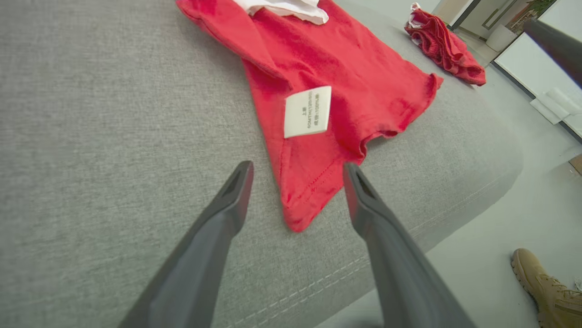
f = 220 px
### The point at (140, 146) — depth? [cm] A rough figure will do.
I'd say 12 cm.

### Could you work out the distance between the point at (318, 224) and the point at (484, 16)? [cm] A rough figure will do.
It comes to 506 cm.

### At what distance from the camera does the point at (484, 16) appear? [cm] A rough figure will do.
It's roughly 341 cm from the lens.

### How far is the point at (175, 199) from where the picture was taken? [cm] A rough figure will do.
The depth is 11 cm.

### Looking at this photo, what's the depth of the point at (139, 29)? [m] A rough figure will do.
About 0.16 m from the camera.

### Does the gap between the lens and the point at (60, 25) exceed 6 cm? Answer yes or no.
Yes

